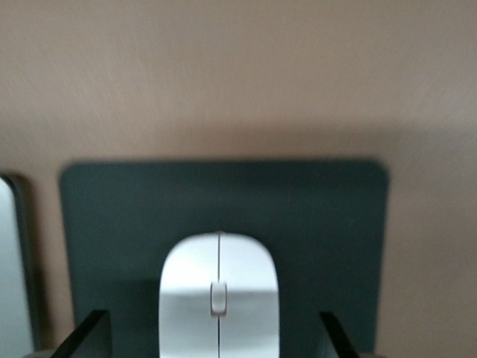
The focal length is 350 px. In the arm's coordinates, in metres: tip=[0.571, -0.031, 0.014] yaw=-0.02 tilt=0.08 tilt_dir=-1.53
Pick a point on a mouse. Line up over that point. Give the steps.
Mouse: pixel (219, 283)
Going straight down, the gripper lands at: (214, 326)
Gap right in the image ≈ 0.004 m
Gap up in the image ≈ 0.021 m
Image right, in the arm's axes = (cos(yaw), sin(yaw)) = (cos(-0.02), sin(-0.02)) = (1.000, -0.020)
Image up, in the arm's axes = (-sin(yaw), cos(yaw)) = (0.020, 1.000)
Move = gap right × image right + gap up × image up = 0.004 × (1.000, -0.020) + 0.021 × (0.020, 1.000) = (0.004, 0.021) m
Goal = tip + move = (0.571, -0.031) + (0.004, 0.021) = (0.575, -0.010) m
Distance to move = √(0.004² + 0.021²) = 0.021 m
Lined up already (within 0.02 m)? 0.021 ≥ 0.02, so no
